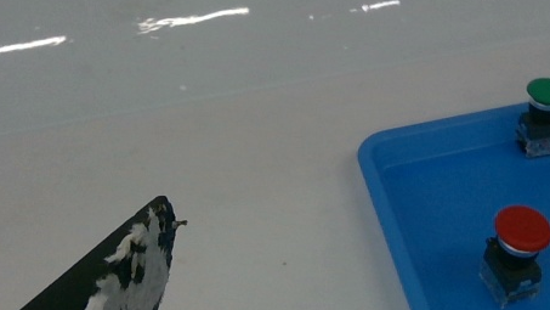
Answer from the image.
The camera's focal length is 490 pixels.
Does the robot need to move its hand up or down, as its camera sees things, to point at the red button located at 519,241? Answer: down
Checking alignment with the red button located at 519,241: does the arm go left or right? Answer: right
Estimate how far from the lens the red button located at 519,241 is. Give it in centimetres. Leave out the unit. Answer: 32.7
